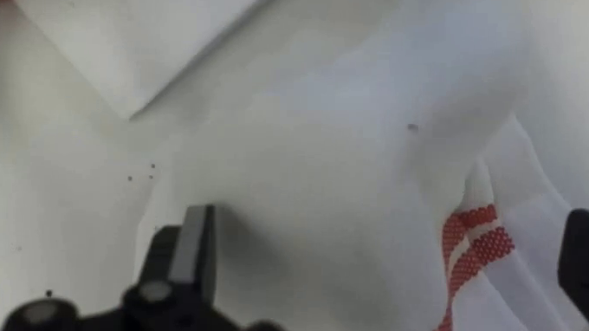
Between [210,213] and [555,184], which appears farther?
[555,184]

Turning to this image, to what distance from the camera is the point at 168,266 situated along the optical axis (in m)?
0.12

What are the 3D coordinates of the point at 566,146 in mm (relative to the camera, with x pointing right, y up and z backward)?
(97, 7, -231)

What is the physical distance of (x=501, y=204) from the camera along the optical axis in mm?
215

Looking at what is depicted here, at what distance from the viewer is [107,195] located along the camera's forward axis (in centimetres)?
20.4

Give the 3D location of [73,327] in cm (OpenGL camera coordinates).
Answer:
(-3.7, -2.7, -10.4)

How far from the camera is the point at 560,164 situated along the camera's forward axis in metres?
0.23

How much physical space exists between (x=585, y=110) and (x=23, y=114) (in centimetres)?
19.1

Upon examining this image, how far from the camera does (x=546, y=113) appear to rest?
22.8cm

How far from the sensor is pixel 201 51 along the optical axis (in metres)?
0.20

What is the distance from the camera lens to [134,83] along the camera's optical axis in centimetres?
19.4

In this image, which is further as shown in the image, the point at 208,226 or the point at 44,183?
the point at 44,183

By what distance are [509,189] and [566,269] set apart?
0.06m

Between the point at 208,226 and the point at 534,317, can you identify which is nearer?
the point at 208,226

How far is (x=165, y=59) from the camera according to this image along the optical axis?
0.19 metres

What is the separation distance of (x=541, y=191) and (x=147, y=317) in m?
0.16

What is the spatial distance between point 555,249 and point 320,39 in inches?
4.23
